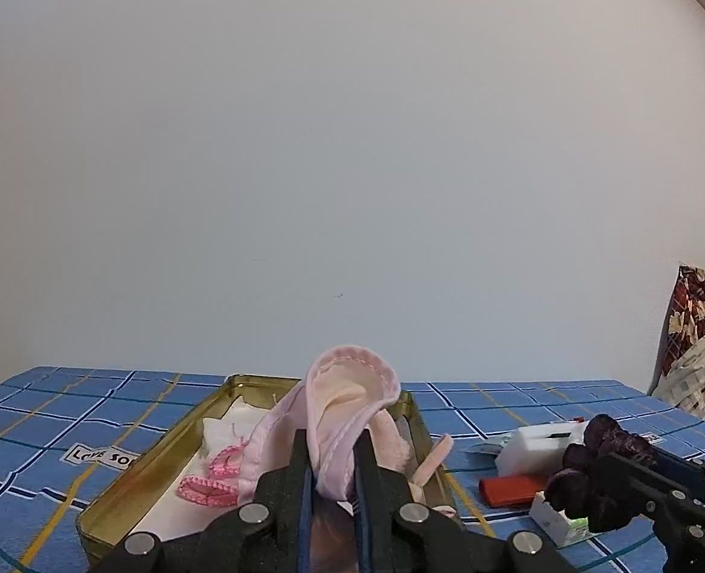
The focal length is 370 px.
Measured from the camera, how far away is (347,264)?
53.4cm

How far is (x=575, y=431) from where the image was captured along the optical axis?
9.80 inches

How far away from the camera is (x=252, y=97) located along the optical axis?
479mm

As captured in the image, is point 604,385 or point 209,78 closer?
point 209,78

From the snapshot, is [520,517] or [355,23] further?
[355,23]

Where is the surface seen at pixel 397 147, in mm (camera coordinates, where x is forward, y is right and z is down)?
(530, 69, -211)

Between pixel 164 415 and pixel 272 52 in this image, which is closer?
pixel 164 415

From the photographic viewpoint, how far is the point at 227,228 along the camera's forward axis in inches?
19.44

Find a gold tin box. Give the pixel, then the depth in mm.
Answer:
[106, 500], 149 mm

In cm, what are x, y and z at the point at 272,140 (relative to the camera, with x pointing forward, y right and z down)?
(49.3, -10.9, -21.2)

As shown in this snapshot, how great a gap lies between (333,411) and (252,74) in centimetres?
52.4

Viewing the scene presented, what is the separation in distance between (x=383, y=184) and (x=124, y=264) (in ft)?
1.302

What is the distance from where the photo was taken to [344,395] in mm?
125

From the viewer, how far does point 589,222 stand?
0.616m

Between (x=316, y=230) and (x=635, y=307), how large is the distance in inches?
28.32

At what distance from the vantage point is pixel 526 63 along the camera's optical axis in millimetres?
553

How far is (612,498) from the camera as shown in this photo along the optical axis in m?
0.121

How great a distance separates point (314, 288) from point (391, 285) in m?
0.113
